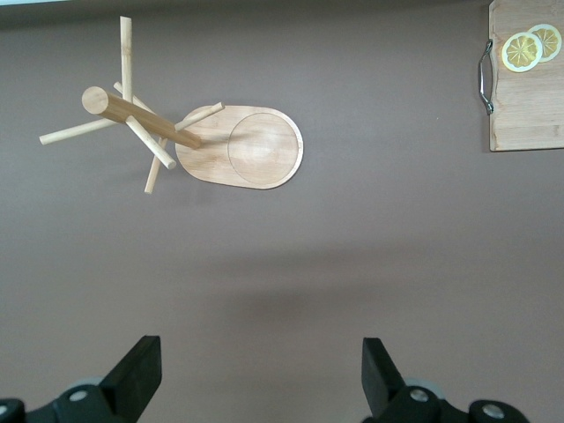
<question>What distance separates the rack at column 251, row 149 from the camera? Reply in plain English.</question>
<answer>Relative to the camera, the rack at column 251, row 149 sits at a depth of 57.8 cm.</answer>
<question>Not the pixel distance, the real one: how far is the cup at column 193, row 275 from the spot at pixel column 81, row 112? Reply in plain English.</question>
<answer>I can't spot any cup.</answer>
